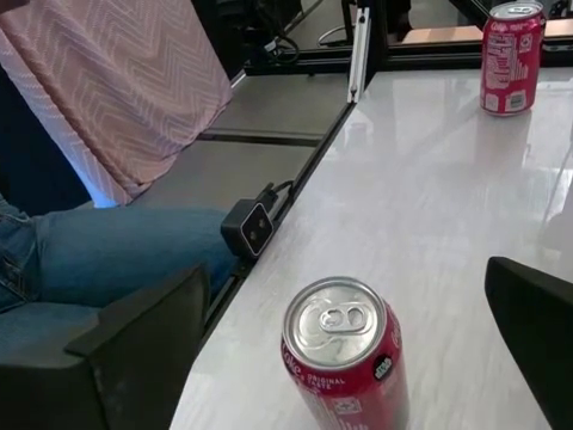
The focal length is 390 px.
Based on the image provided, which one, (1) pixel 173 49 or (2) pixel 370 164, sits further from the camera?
(1) pixel 173 49

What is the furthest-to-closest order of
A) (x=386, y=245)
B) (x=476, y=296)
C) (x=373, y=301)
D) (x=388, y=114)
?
1. (x=388, y=114)
2. (x=386, y=245)
3. (x=476, y=296)
4. (x=373, y=301)

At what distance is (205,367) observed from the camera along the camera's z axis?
13.61 inches

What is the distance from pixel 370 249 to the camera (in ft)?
1.28

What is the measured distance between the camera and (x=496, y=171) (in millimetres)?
419

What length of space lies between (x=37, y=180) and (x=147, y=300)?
2.17 meters

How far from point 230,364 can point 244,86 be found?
9.070 feet

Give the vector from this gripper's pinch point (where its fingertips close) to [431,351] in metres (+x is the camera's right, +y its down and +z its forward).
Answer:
(0.095, 0.088, 0.187)

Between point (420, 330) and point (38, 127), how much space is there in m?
2.09

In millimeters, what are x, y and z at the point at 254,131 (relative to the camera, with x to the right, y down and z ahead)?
(-181, -487, 2299)

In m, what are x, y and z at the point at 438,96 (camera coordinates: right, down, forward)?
(0.229, -0.178, 0.564)

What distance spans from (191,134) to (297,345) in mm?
2388

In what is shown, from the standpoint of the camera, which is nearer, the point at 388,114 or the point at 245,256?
the point at 245,256

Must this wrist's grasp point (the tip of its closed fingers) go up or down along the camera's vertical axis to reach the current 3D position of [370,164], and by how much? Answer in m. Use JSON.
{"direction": "up", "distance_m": 0.084}

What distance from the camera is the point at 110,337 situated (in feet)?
0.21

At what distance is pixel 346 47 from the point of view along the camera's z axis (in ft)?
2.43

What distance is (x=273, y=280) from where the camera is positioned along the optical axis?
39.6 cm

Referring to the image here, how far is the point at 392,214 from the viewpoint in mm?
416

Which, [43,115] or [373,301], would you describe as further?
[43,115]

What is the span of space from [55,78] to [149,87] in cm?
47.8

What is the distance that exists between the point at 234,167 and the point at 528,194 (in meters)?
1.77

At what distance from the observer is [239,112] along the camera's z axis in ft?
8.38

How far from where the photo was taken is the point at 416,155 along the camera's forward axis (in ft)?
1.57

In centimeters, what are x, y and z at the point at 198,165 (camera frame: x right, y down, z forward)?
(-47.9, -27.3, 218.3)

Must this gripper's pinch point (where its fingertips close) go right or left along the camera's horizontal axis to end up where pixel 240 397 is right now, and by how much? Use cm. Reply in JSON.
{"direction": "left", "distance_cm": 5.6}

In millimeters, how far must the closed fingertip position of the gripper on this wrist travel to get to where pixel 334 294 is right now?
104

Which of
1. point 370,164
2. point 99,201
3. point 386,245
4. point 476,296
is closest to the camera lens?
point 476,296
